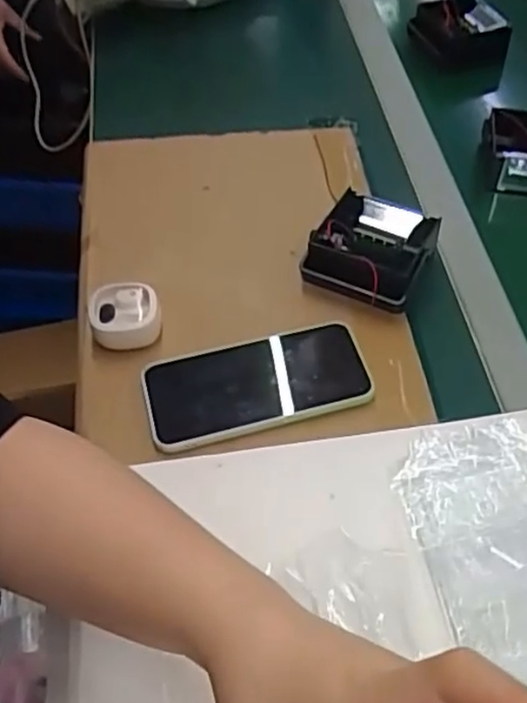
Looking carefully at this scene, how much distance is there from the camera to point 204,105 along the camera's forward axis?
3.311 ft

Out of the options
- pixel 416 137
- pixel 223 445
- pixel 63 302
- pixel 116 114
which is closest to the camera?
pixel 223 445

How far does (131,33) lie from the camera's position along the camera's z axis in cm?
94.5

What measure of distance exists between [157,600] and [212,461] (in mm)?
188

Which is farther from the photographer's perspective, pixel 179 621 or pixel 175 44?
pixel 175 44

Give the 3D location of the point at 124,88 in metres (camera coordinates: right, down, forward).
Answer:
(-0.180, -0.350, 1.014)

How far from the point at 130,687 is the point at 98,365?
25.4cm

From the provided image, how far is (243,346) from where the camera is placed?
1.717 ft

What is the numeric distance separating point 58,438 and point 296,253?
0.971 feet

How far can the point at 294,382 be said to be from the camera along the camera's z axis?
1.632 ft

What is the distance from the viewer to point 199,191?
0.678 m

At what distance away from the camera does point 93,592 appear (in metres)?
0.315

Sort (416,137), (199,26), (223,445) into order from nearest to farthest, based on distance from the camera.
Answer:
(223,445) < (416,137) < (199,26)

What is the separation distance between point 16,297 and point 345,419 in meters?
0.856

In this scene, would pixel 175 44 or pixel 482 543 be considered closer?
pixel 482 543

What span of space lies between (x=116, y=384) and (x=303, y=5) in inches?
24.71

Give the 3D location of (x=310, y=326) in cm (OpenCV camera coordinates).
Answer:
(3.8, -1.7, 53.3)

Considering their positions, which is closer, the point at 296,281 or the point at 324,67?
the point at 296,281

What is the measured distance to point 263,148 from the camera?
694mm

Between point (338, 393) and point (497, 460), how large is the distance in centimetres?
12.0

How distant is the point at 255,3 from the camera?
938 mm

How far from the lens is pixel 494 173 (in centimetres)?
68.2

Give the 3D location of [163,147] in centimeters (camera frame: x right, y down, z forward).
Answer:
(-9.1, -19.2, 70.8)
